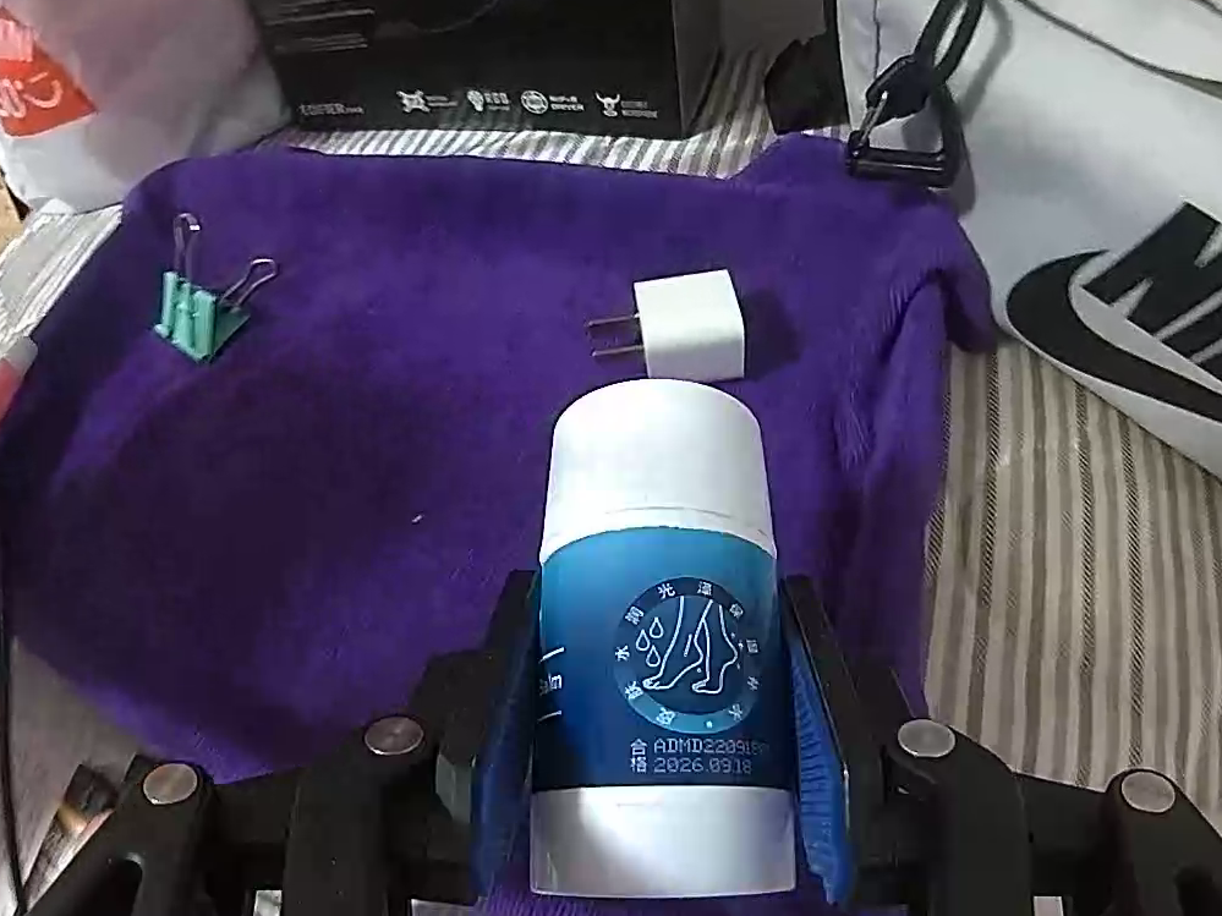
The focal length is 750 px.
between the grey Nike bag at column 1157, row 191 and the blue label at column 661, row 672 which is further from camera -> That would be the grey Nike bag.
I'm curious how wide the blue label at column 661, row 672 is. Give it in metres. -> 0.032 metres, roughly.
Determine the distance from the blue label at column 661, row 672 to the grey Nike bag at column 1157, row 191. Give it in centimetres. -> Close to 15.6 centimetres.
